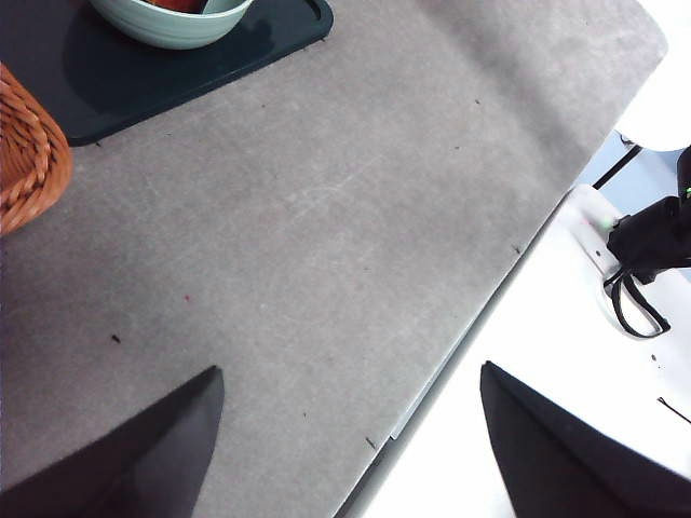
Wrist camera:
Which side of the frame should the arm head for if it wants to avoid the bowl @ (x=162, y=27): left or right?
right
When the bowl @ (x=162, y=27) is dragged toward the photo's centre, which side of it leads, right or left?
right
